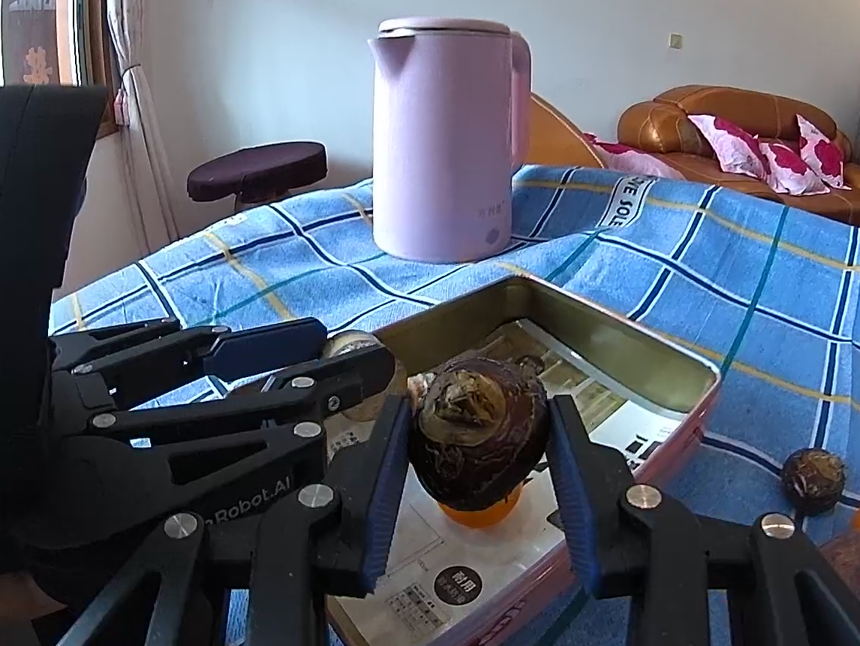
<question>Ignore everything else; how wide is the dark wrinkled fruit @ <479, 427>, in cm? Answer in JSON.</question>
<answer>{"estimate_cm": 3.3}</answer>
